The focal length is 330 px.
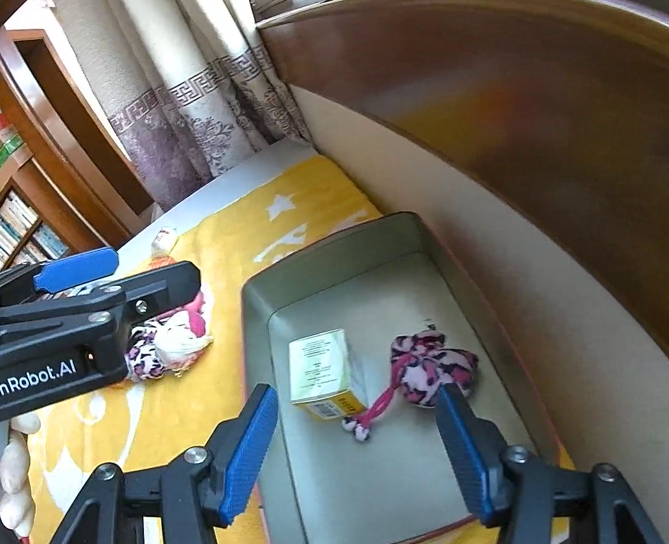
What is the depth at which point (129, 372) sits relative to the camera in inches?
13.35

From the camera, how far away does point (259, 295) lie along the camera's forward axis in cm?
30.8

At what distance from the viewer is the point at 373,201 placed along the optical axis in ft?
1.391

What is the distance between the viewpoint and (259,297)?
0.308 m

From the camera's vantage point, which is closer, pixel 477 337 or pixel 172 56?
pixel 477 337

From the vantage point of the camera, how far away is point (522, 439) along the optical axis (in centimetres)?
17.2

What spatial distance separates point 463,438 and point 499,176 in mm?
129

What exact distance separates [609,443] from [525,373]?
9.0 centimetres

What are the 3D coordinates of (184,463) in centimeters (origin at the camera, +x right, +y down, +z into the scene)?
(-4.0, 4.8, 6.7)

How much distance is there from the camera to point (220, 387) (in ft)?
0.981

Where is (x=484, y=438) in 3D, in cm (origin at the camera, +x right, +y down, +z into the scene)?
(4.2, 4.6, 7.6)

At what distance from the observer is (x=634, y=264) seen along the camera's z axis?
85 millimetres

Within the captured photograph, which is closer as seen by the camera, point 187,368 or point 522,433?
point 522,433

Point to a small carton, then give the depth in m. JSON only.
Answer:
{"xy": [322, 366], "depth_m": 0.221}

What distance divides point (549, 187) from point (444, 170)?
4.03 inches

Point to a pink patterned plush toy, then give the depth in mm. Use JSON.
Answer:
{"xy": [429, 360], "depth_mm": 197}

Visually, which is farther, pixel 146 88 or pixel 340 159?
pixel 146 88

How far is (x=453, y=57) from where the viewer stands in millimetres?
124

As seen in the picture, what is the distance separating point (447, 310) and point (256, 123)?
0.577 meters
